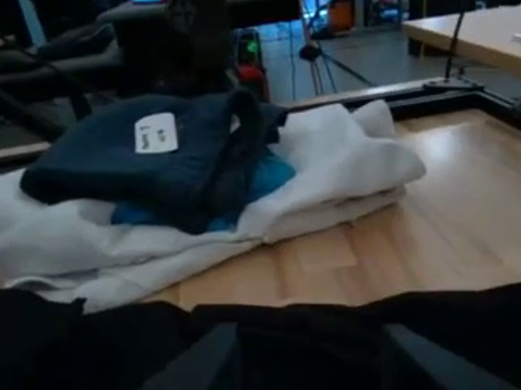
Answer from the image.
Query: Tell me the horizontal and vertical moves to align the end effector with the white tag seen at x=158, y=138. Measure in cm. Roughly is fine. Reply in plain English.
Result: Relative to where the gripper currently aims, the white tag seen at x=158, y=138 lies 10 centimeters left and 1 centimeter up.
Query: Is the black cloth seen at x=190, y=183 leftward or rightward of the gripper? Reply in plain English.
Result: Relative to the end effector, the black cloth seen at x=190, y=183 falls on the left.
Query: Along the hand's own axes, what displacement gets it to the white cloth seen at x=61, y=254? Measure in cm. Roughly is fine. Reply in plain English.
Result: The TCP reaches the white cloth seen at x=61, y=254 after a tool-frame translation of 15 centimeters left, 6 centimeters down and 23 centimeters forward.
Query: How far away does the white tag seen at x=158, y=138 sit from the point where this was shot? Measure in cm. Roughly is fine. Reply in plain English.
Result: The range from the camera to the white tag seen at x=158, y=138 is 41 centimeters.
